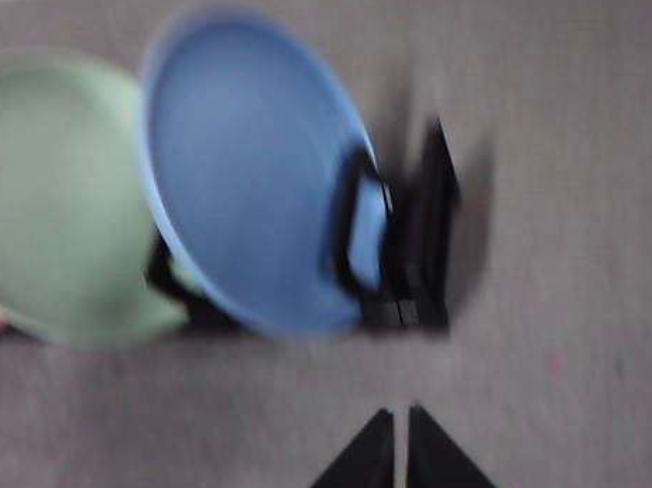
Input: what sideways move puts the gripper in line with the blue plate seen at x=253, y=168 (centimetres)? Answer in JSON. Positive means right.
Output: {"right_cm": -8.8}
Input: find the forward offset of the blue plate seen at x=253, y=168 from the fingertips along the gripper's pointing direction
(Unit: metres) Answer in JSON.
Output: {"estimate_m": 0.279}
